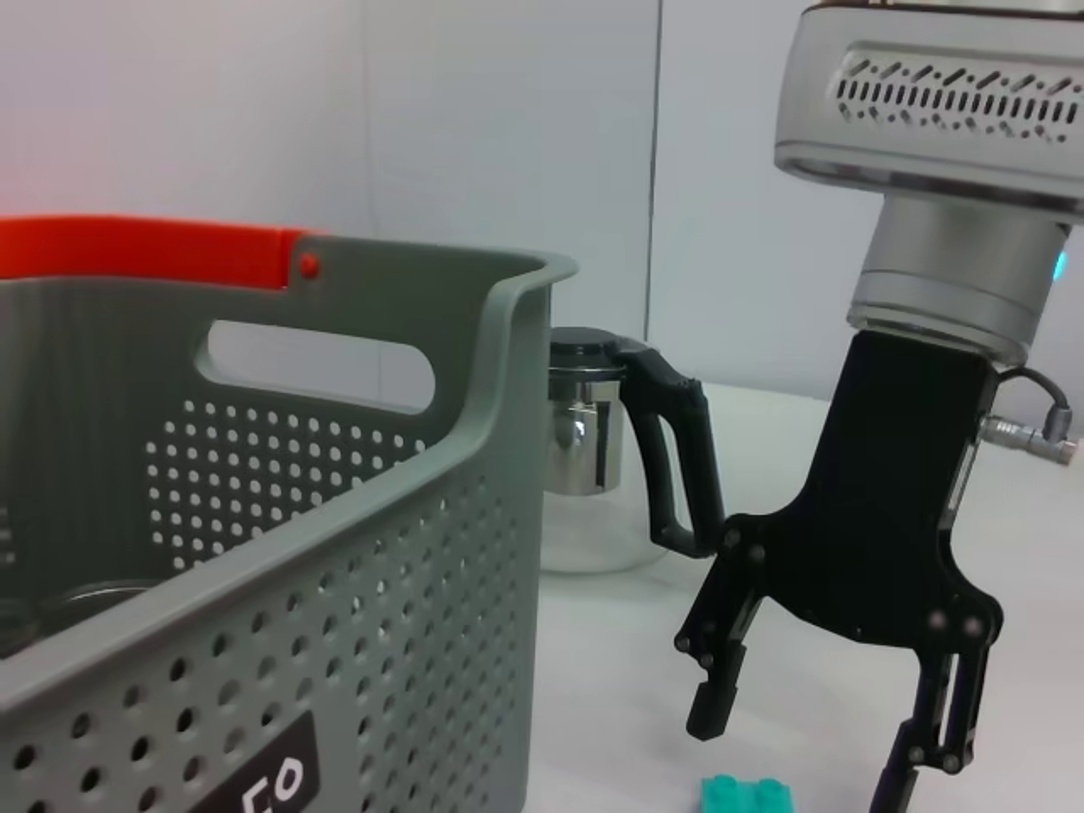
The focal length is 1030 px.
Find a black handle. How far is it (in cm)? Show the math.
Position in the image: (656, 390)
Edges: (654, 351), (697, 556)
Span in the image = √((697 - 654)² + (556 - 351)²) = 209 px
True span ≈ 10.6 cm
Depth = focal length · true span / span in the image = 1030 · 10.6 / 209 = 52.2 cm
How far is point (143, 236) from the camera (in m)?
0.406
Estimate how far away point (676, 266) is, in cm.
91.5
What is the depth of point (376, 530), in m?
0.230
